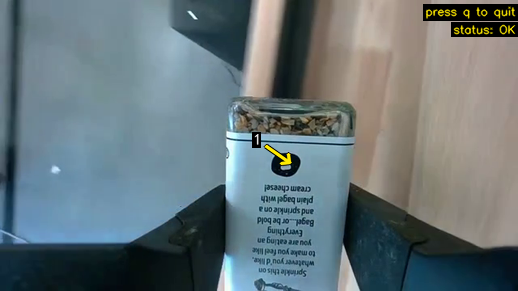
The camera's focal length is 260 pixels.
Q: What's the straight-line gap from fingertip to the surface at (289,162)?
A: ~3.2 centimetres
